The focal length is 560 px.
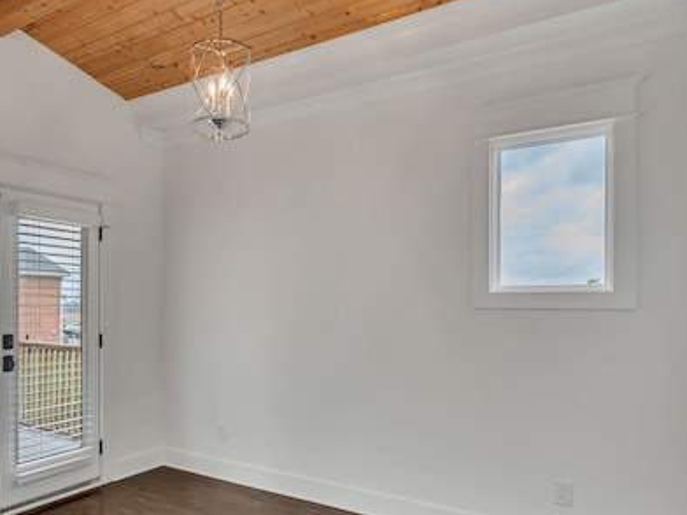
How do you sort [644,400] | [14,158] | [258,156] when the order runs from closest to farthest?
[644,400] < [14,158] < [258,156]

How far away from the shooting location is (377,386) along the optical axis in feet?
12.2

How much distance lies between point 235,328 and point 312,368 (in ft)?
2.50

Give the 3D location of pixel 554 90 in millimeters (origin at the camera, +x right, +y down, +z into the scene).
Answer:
(1154, -918, 3354)

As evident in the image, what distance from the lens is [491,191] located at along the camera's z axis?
136 inches

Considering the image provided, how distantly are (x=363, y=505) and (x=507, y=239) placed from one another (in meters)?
1.98

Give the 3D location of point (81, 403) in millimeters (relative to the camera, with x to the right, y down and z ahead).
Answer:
(-1981, 1104, 3956)

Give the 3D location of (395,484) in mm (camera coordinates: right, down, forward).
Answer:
(333, 1491, 3618)

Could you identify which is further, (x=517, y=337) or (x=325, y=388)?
(x=325, y=388)

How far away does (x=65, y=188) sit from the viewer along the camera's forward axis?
395 cm

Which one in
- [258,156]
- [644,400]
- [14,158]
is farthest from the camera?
[258,156]

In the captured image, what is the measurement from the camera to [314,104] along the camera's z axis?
13.3ft

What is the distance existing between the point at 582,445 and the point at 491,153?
1728mm

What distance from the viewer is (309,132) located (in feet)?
13.5

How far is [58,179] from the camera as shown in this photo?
3.90 metres

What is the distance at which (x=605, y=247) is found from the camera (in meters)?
3.18

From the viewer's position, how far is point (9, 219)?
3.53 meters

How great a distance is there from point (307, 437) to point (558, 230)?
84.7 inches

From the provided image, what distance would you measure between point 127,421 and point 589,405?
336 centimetres

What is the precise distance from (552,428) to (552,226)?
113 cm

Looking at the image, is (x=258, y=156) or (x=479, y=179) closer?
(x=479, y=179)

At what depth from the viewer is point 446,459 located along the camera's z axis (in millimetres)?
3469
